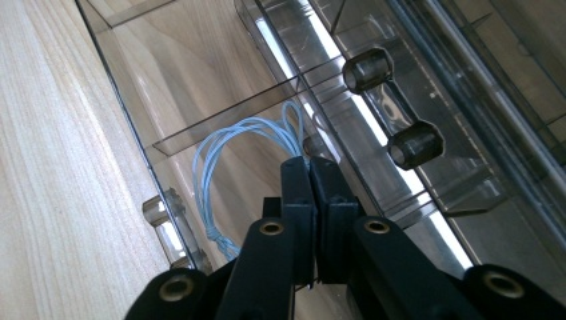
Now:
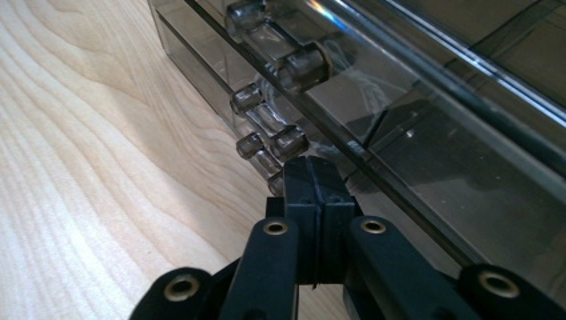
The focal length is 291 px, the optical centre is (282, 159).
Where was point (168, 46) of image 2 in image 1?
[240, 3]
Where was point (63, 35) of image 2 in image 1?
out of view
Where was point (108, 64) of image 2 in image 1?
[176, 14]
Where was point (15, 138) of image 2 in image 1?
[91, 86]
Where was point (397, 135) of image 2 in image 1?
moved
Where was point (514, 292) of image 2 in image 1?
on the gripper
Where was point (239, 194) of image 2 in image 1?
hidden
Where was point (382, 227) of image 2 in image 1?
on the gripper
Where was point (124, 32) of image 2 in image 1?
out of view
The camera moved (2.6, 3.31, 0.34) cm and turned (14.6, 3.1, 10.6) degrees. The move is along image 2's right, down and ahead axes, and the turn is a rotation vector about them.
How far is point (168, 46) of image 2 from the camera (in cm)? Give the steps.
In image 1: (240, 3)
Lens distortion: small
Without the rotation = (240, 3) rotated by (-14.6, -3.1, -10.6) degrees = (209, 98)
Disparity in y = 98 − 46 = 52 px
Pixels from centre = 98 − 159 = -61 px
Depth = (focal length × move down − pixels from centre × move ahead) / disparity = (291 × 3.31 − (-61) × 0.34) / 52 = (963.21 − (-20.74)) / 52 = 983.95 / 52 = 18.9 cm
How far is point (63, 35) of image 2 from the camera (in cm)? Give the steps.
In image 1: out of view, so can't triangulate
Depth by eye ≈ 20.1 cm
